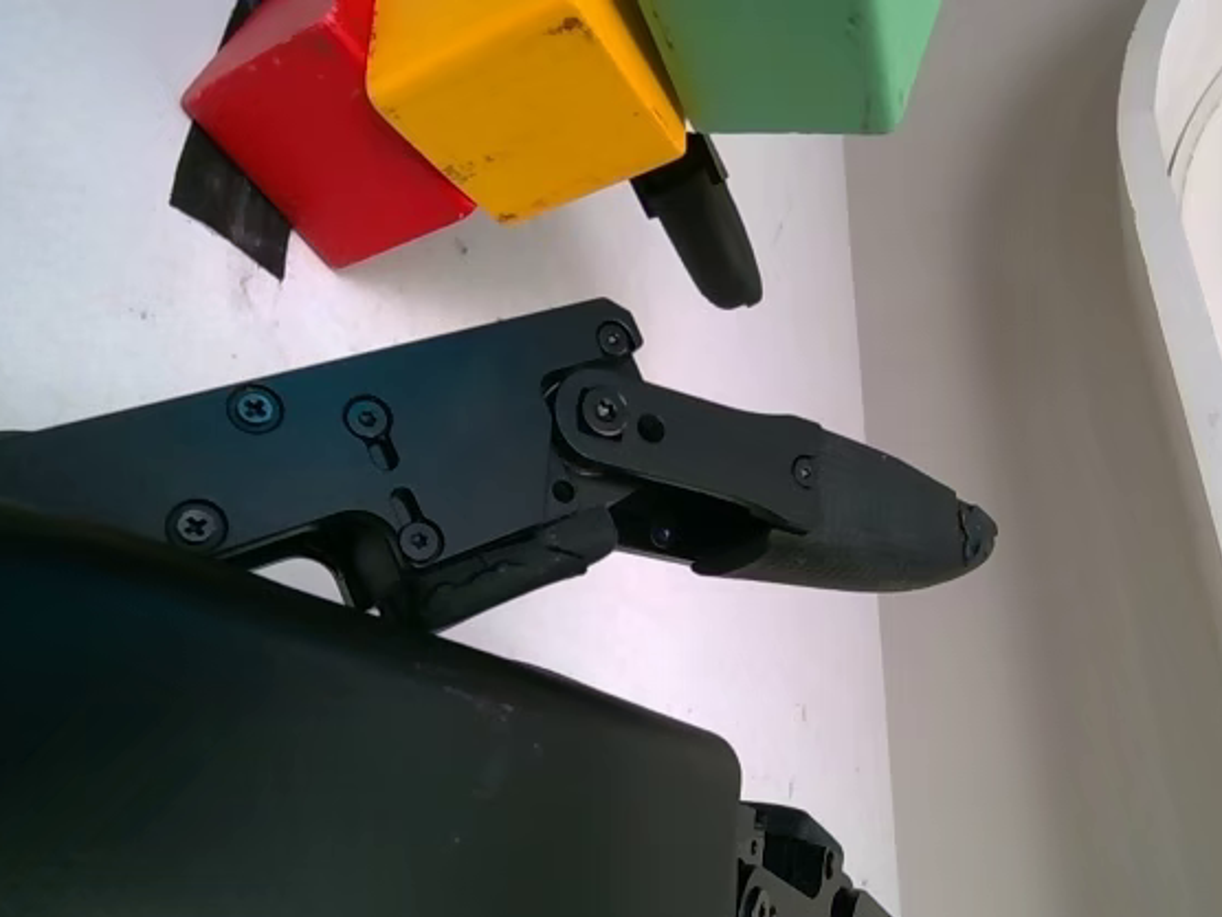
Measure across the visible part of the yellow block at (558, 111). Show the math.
Physical size ≈ 6.2 cm
Endpoints: (379, 111), (678, 111)
Size in the image = 678 - 379 = 299 px
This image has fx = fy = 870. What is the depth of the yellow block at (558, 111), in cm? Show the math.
Depth = focal length * physical size / size in the image = 870 * 6.2 / 299 = 18.0 cm
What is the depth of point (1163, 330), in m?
0.774
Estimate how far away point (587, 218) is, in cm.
35.9
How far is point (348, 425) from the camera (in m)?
0.079
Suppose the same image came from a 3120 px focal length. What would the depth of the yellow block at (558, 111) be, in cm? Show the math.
Depth = focal length * physical size / size in the image = 3120 * 6.2 / 299 = 64.7 cm
